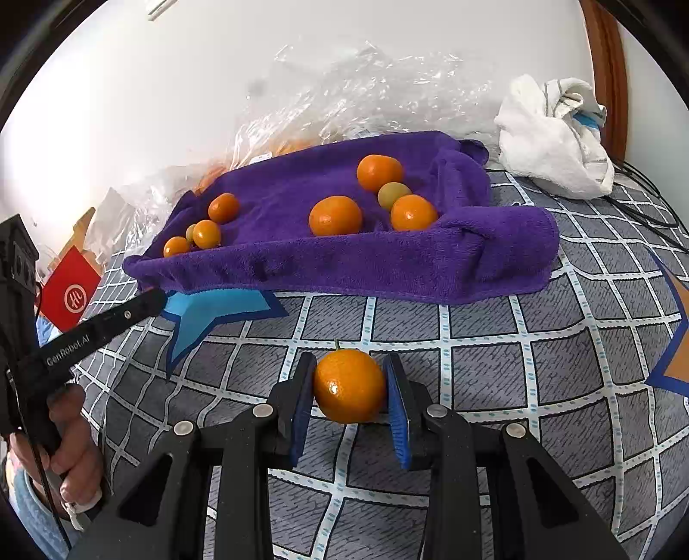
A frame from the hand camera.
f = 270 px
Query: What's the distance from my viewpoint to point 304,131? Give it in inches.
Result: About 14.5 in.
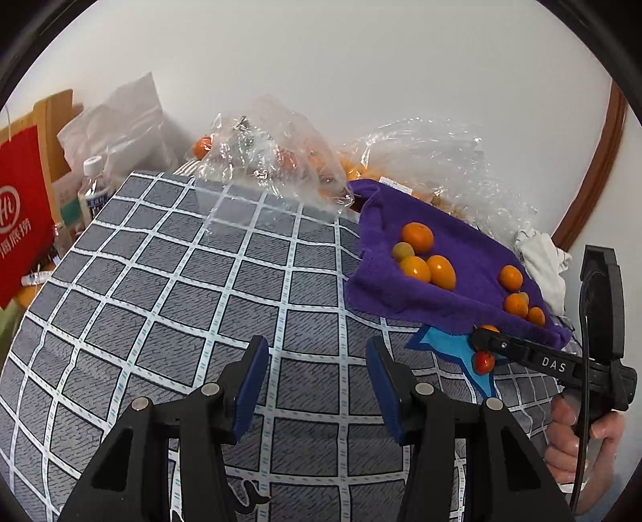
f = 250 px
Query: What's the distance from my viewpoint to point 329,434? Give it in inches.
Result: About 4.7 in.
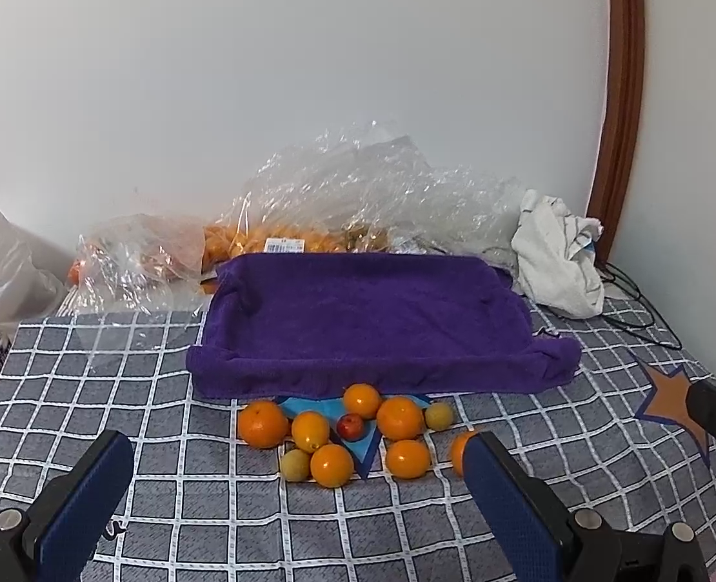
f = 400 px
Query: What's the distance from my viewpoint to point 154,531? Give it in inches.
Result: About 8.6 in.
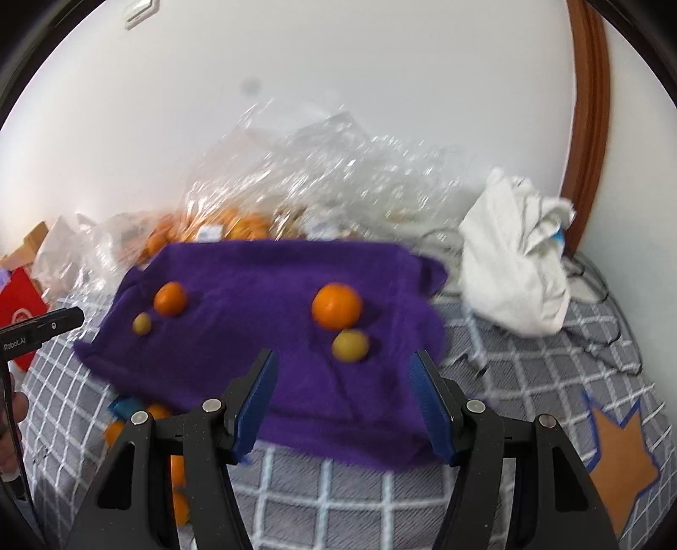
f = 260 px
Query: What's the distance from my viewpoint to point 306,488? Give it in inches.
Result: About 5.5 in.
